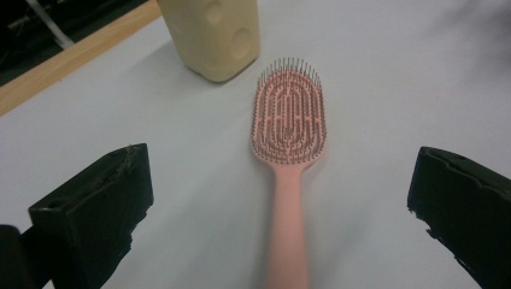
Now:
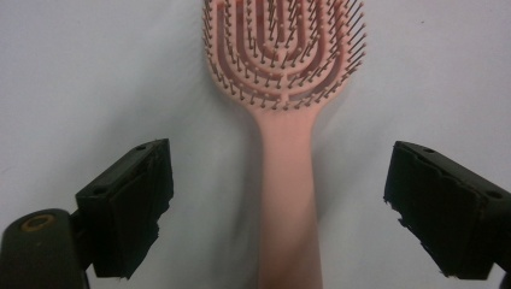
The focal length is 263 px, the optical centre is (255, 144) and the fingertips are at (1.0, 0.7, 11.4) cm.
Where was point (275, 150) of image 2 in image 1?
[281, 181]
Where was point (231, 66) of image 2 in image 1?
[262, 146]
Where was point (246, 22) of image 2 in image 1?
[271, 128]
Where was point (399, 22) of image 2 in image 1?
[352, 132]
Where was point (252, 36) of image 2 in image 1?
[273, 134]
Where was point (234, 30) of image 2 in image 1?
[265, 131]
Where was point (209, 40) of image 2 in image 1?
[253, 136]
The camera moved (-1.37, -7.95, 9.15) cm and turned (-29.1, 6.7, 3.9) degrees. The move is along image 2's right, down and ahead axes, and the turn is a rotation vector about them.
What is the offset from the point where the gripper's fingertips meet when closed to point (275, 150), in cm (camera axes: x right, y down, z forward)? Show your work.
Match in image 1: (281, 181)
Lens distortion: small
Without the rotation = (281, 181) rotated by (29.1, -6.7, -3.9) degrees = (248, 42)
Shift in y = 42 - 150 = -108 px
Pixels from centre = 42 - 144 = -102 px
Depth = (focal length · move down - pixels from centre · move ahead) / shift = (263 · (-7.95) - (-102) · 9.15) / (-108) = (-2090.85 - (-933.3)) / (-108) = -1157.55 / (-108) = 10.7 cm
Right of the camera = (x - centre x) · depth / focal length = (275 - 255) · 10.7 / 263 = 0.8 cm
Down from the camera = (y - centre y) · depth / focal length = (150 - 144) · 10.7 / 263 = 0.2 cm
From the fingertips = (right, down, depth) - fingertips = (0.8, 0.2, 10.7) - (1.0, 0.7, 11.4) = (-0.2, -0.5, -0.7) cm
Is that point where the fingertips would close? yes
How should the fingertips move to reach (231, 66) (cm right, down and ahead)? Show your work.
Match in image 1: (262, 146)
Lens distortion: small
Without the rotation = (262, 146) rotated by (29.1, -6.7, -3.9) degrees = (224, 0)
Shift in y = 0 - 66 = -66 px
Pixels from centre = 0 - 144 = -144 px
Depth = (focal length · move down - pixels from centre · move ahead) / shift = (263 · (-7.95) - (-144) · 9.15) / (-66) = (-2090.85 - (-1317.6)) / (-66) = -773.25 / (-66) = 11.7 cm
Right of the camera = (x - centre x) · depth / focal length = (231 - 255) · 11.7 / 263 = -1.1 cm
Down from the camera = (y - centre y) · depth / focal length = (66 - 144) · 11.7 / 263 = -3.5 cm
From the fingertips = (right, down, depth) - fingertips = (-1.1, -3.5, 11.7) - (1.0, 0.7, 11.4) = (-2.1, -4.2, 0.3) cm
Is that point where the fingertips would close? no
